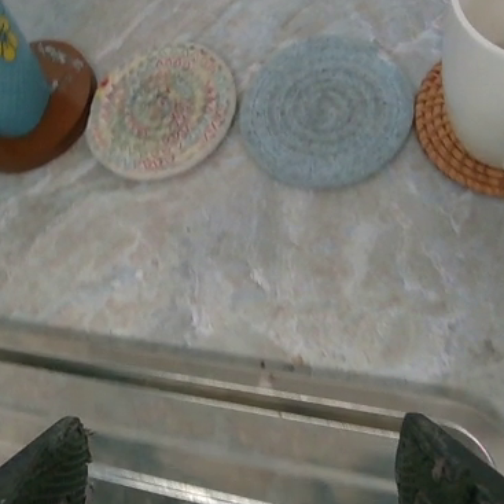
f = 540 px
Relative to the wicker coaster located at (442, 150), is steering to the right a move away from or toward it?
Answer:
toward
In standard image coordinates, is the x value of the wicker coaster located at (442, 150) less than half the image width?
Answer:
no
